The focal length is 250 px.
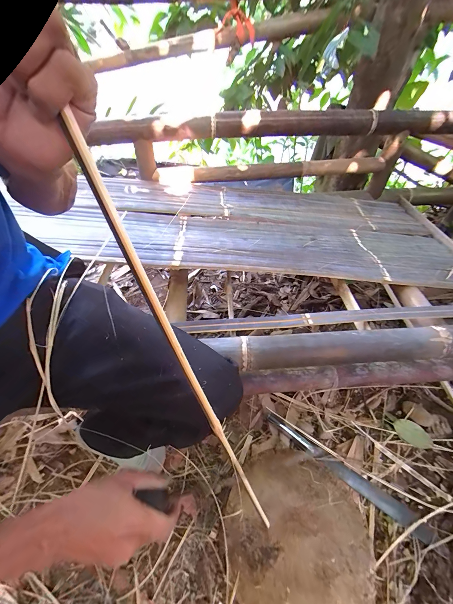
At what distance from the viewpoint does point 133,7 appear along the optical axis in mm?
1002

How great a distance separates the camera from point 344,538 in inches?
15.99

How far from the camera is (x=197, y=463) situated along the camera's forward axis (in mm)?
631

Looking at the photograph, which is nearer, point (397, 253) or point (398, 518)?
point (398, 518)

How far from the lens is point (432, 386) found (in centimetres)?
76.3

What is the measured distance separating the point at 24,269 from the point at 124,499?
0.354m

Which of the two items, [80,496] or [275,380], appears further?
[275,380]

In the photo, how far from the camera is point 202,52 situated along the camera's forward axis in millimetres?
1037

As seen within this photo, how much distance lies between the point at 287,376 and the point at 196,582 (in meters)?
0.458

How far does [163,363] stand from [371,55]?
3.005 feet

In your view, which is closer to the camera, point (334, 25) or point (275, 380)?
point (275, 380)

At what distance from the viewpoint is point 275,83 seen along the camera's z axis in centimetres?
120.3

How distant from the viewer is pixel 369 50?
64.9 cm

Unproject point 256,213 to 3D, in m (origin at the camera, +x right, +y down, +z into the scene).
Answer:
(0.089, -0.259, 0.727)

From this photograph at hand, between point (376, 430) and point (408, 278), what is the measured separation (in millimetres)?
425

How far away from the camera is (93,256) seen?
50.3cm

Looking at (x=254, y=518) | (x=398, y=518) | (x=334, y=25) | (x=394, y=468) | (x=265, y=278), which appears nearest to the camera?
(x=254, y=518)

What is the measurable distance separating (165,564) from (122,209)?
829 mm

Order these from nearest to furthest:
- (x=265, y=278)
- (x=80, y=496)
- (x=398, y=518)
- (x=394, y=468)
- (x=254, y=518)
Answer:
(x=80, y=496), (x=254, y=518), (x=398, y=518), (x=394, y=468), (x=265, y=278)

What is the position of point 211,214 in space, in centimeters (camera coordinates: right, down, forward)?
(-4.4, -24.9, 70.5)

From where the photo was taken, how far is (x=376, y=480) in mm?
617

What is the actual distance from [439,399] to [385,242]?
0.498 metres

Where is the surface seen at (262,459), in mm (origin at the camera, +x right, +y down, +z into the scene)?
(74, 326, 511)
